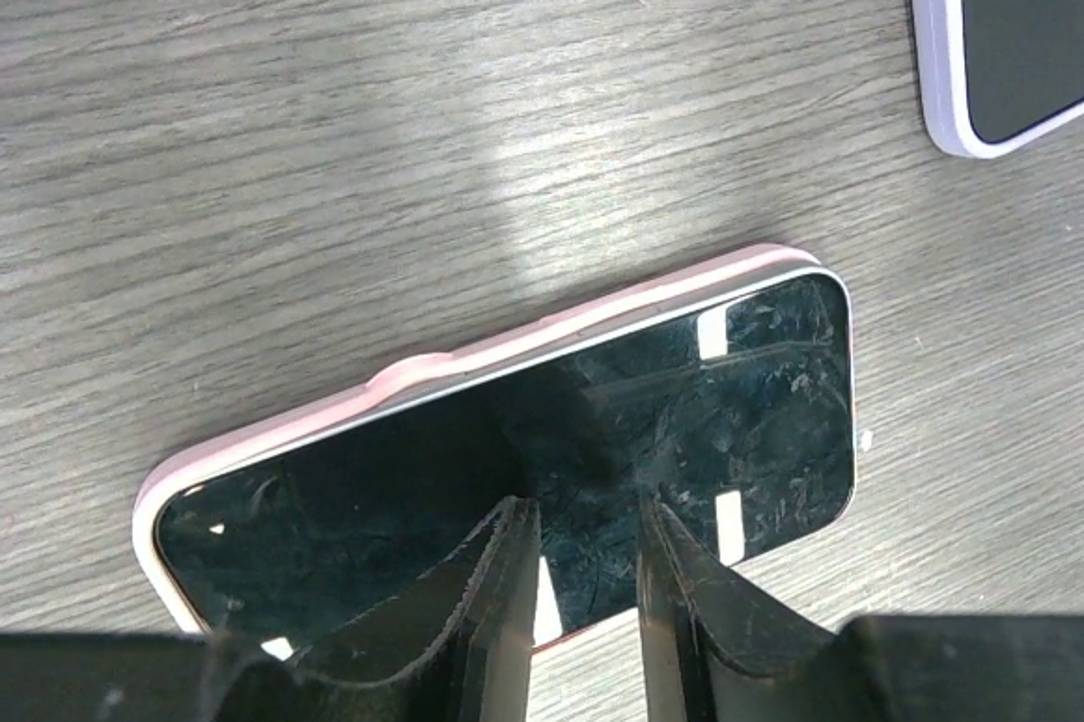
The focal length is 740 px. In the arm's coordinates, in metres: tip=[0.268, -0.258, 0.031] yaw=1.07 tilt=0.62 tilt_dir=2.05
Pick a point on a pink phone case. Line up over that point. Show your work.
Pink phone case: pixel (467, 357)
Going straight down, the gripper lands at: (568, 498)
Error right in the image ≈ -0.019 m
Error up in the image ≈ 0.032 m
Image right, in the arm's axes = (cos(yaw), sin(yaw)) = (cos(1.07), sin(1.07)) = (0.480, 0.877)
Image up, in the arm's axes = (-sin(yaw), cos(yaw)) = (-0.877, 0.480)
Move = error right × image right + error up × image up = -0.019 × (0.480, 0.877) + 0.032 × (-0.877, 0.480) = (-0.037, -0.001) m
Target = tip + move = (0.268, -0.258) + (-0.037, -0.001) = (0.231, -0.259) m
Length of the move = √((-0.037)² + (-0.001)²) = 0.037 m
Lined up before moving (within 0.02 m)? 0.037 ≥ 0.02, so no
